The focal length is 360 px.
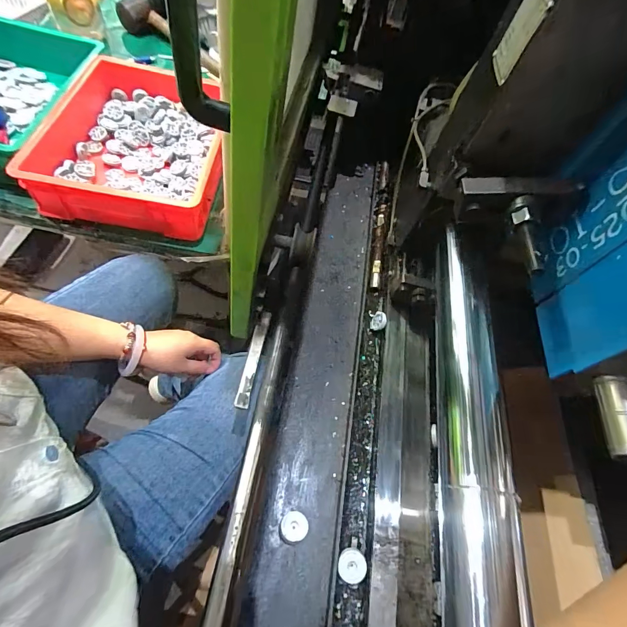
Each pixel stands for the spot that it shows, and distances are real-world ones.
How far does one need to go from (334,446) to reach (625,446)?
0.939ft

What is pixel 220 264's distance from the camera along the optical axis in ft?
2.860

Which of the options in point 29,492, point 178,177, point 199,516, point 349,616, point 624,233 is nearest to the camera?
point 29,492

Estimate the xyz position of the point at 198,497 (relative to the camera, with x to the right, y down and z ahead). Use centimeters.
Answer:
(-14.5, 23.1, 45.7)

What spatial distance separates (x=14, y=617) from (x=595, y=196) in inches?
20.86

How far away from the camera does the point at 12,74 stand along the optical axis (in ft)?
2.366

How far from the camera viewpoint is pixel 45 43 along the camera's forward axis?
0.716 m

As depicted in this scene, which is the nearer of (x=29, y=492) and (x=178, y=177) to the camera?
(x=29, y=492)

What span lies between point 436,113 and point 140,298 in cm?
54.2

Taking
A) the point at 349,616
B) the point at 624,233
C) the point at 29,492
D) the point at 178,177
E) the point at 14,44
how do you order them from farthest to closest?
1. the point at 14,44
2. the point at 178,177
3. the point at 349,616
4. the point at 624,233
5. the point at 29,492

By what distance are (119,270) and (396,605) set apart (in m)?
0.534

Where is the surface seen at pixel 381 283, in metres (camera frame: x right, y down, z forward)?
(0.112, -0.049, 0.594)

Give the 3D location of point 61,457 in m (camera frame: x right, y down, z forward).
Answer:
(-0.198, 0.112, 0.285)

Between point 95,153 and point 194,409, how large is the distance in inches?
20.20

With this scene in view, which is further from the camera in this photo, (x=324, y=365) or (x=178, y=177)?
(x=178, y=177)

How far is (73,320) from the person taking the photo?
452mm

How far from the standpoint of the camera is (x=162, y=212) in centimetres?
55.0

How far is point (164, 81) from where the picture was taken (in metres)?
0.702

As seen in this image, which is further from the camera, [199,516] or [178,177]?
[178,177]

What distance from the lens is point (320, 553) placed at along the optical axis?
1.304 ft

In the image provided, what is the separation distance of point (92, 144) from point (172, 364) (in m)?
0.465

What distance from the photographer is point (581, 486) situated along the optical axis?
652 mm

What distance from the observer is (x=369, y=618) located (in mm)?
356
